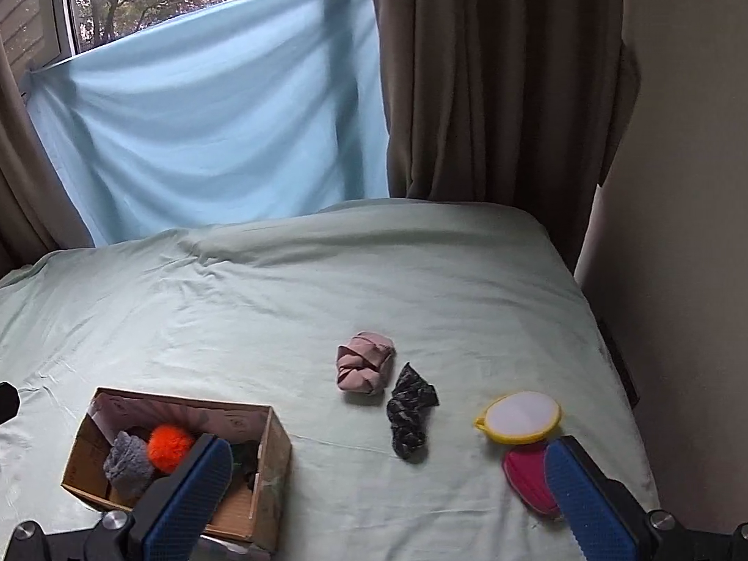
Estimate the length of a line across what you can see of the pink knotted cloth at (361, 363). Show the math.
Actual span ≈ 8.3 cm
Opposite edges: (336, 360), (392, 367)
Span in pixels = √((392 − 336)² + (367 − 360)²) = 56 px
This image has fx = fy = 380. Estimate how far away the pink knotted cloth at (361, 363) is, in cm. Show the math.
Distance = focal length × actual span ÷ span in pixels = 380 × 8.3 ÷ 56 = 56.3 cm
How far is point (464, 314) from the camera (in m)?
0.624
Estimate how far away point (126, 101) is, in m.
0.764
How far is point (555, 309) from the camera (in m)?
0.608
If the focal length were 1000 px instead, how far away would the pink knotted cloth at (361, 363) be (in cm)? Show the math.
Distance = focal length × actual span ÷ span in pixels = 1000 × 8.3 ÷ 56 = 148.2 cm
